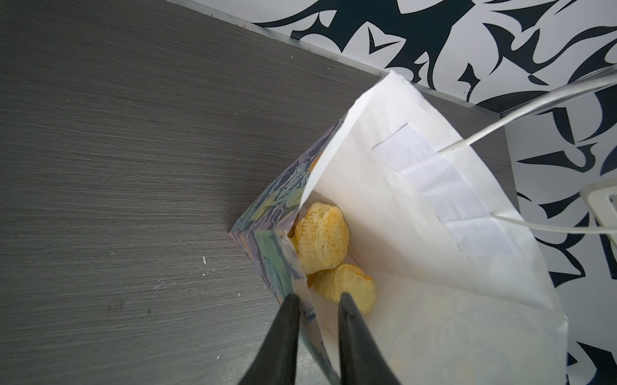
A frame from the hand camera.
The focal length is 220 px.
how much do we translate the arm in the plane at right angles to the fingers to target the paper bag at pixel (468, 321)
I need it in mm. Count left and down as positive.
[-135, +93]
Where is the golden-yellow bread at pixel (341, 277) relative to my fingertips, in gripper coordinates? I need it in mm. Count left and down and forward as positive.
[-31, +90, +97]
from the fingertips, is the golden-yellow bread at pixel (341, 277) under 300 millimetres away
Yes
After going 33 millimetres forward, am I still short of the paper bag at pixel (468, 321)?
Yes
